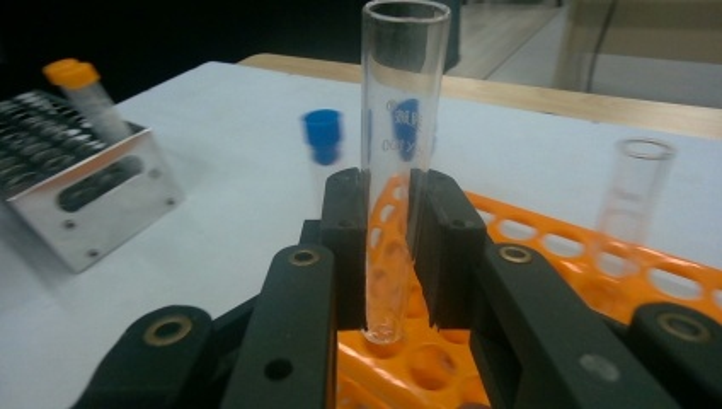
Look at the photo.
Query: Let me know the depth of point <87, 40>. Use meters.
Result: 0.734 m.
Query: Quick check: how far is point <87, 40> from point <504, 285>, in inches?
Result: 37.1 in.
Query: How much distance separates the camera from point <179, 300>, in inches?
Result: 9.9 in.
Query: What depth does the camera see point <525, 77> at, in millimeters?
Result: 2002 mm.
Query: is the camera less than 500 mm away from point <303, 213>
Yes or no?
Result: Yes.
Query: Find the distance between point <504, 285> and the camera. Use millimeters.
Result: 65 mm.
